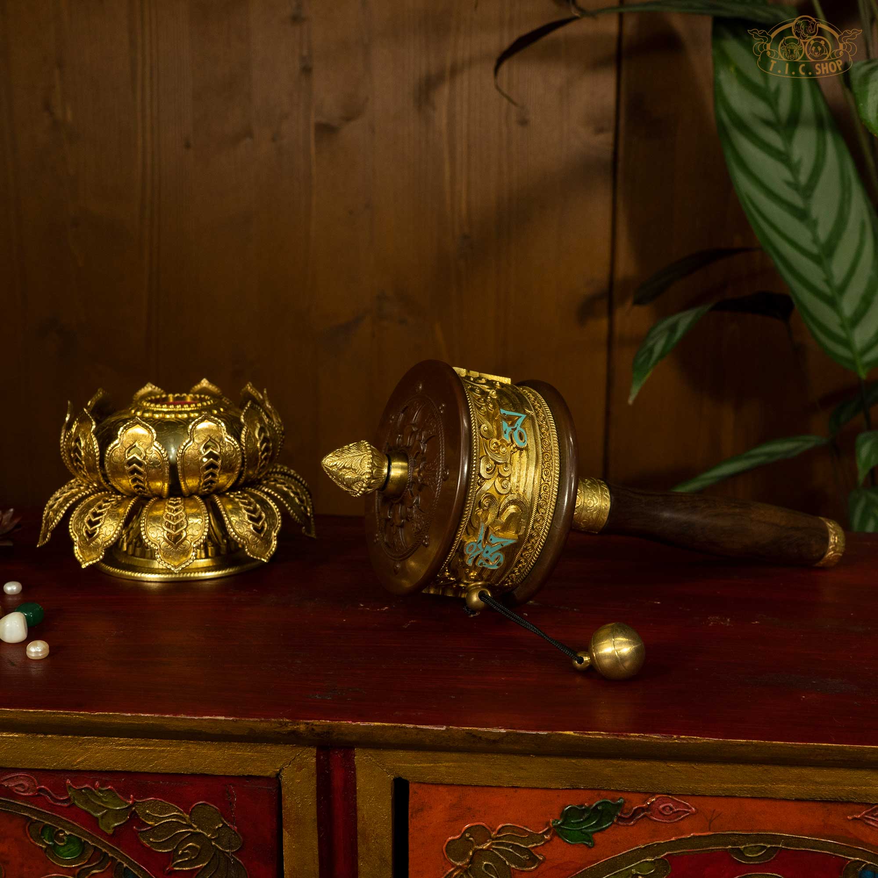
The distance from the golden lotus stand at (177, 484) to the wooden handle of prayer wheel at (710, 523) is 22.8 cm.
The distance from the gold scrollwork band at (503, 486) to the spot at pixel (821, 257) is 25.5 cm.
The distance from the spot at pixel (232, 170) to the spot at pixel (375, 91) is 9.6 cm.
